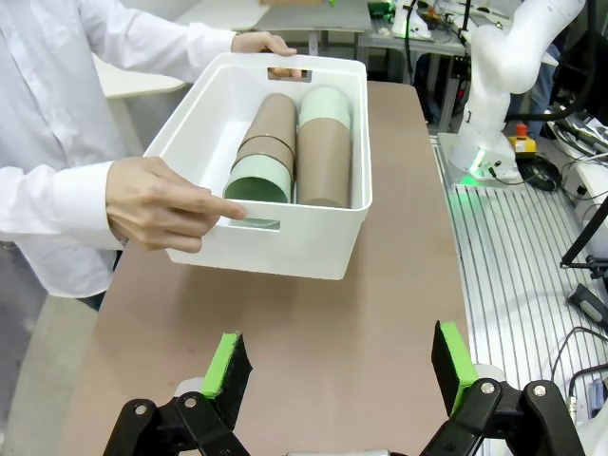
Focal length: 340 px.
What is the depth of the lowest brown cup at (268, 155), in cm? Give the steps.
Physical size ~ 7.1 cm
Opposite edges: (240, 150), (294, 161)
Size in the image = sqrt((294 - 240)**2 + (161 - 150)**2) = 55 px
Depth = focal length * physical size / size in the image = 340 * 7.1 / 55 = 43.9 cm
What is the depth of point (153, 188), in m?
0.267
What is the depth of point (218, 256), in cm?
39.1
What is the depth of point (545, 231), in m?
0.780
